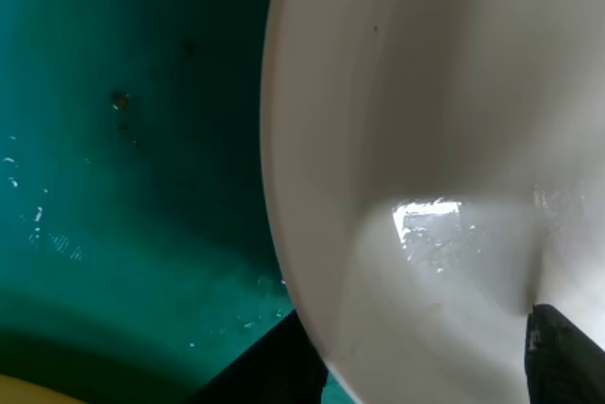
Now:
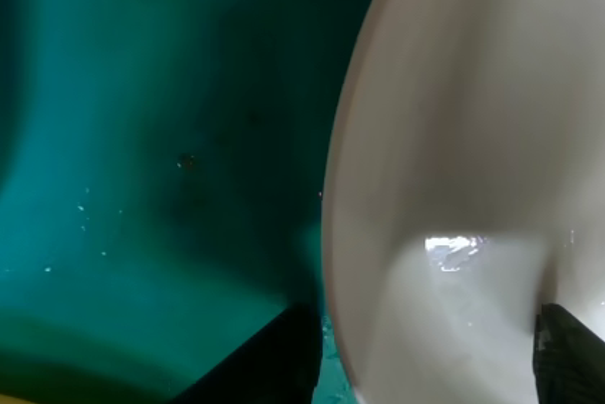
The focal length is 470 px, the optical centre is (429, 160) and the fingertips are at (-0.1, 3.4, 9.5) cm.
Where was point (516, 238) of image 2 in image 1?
[492, 196]
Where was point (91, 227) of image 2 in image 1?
[25, 178]
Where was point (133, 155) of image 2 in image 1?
[60, 94]
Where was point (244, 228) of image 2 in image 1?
[196, 178]
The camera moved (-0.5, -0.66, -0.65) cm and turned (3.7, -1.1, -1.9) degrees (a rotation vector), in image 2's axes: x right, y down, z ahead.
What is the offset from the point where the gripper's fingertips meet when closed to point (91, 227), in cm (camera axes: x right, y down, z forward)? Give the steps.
Match in image 1: (25, 178)
Lens distortion: small
Without the rotation = (25, 178) rotated by (-3.7, 1.1, 1.9) degrees = (38, 195)
Parallax in x = 38 − 91 = -53 px
Pixels from centre = 38 − 429 = -391 px
Depth = (focal length × move right − pixels from centre × move ahead) ÷ parallax = (470 × (-0.5) − (-391) × (-0.65)) ÷ (-53) = (-235 − 254.15) ÷ (-53) = -489.15 ÷ (-53) = 9.2 cm
Right of the camera = (x − centre x) × depth ÷ focal length = (91 − 429) × 9.2 ÷ 470 = -6.6 cm
Down from the camera = (y − centre y) × depth ÷ focal length = (227 − 160) × 9.2 ÷ 470 = 1.3 cm
From the fingertips = (right, down, depth) − fingertips = (-6.6, 1.3, 9.2) − (-0.1, 3.4, 9.5) = (-6.5, -2.1, -0.3) cm
Between the fingers? no
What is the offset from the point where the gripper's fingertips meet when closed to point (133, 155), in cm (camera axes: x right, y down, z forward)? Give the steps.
Match in image 1: (60, 94)
Lens distortion: small
Without the rotation = (60, 94) rotated by (-3.7, 1.1, 1.9) degrees = (79, 114)
Parallax in x = 79 − 133 = -54 px
Pixels from centre = 79 − 429 = -350 px
Depth = (focal length × move right − pixels from centre × move ahead) ÷ parallax = (470 × (-0.5) − (-350) × (-0.65)) ÷ (-54) = (-235 − 227.5) ÷ (-54) = -462.5 ÷ (-54) = 8.6 cm
Right of the camera = (x − centre x) × depth ÷ focal length = (133 − 429) × 8.6 ÷ 470 = -5.4 cm
Down from the camera = (y − centre y) × depth ÷ focal length = (155 − 160) × 8.6 ÷ 470 = -0.1 cm
From the fingertips = (right, down, depth) − fingertips = (-5.4, -0.1, 8.6) − (-0.1, 3.4, 9.5) = (-5.3, -3.5, -0.9) cm
Between the fingers? no
